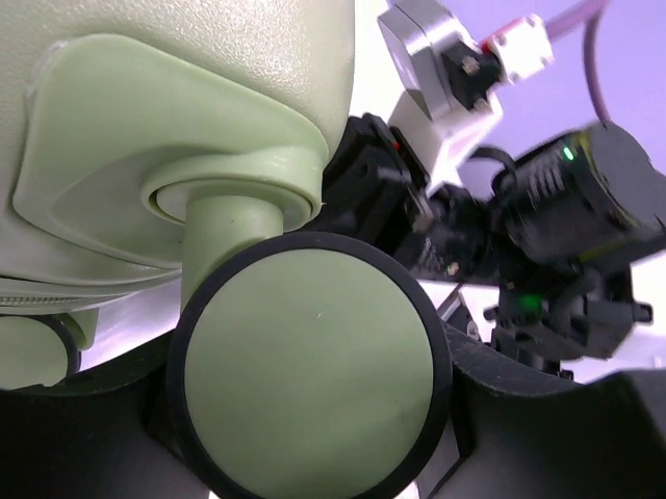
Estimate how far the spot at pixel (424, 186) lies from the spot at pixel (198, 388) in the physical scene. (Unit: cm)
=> approximately 14.5 centimetres
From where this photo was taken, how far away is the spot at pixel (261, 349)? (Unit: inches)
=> approximately 3.0 inches
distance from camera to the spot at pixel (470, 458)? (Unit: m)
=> approximately 0.068 metres
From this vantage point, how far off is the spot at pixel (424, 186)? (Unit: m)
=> approximately 0.191 metres
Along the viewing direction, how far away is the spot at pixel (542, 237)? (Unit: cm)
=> approximately 20.4 centimetres
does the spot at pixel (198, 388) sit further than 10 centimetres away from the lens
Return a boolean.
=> false
